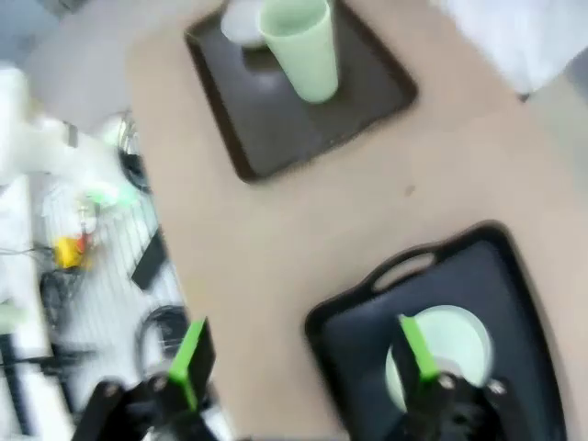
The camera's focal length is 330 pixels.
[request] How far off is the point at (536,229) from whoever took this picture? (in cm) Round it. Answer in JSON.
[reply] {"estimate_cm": 37}
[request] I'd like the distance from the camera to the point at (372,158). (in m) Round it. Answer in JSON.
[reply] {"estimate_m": 0.44}
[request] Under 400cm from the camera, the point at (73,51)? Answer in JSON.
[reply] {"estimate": true}
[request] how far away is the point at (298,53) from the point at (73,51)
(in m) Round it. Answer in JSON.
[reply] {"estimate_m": 2.89}
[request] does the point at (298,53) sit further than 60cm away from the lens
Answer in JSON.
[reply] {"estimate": false}
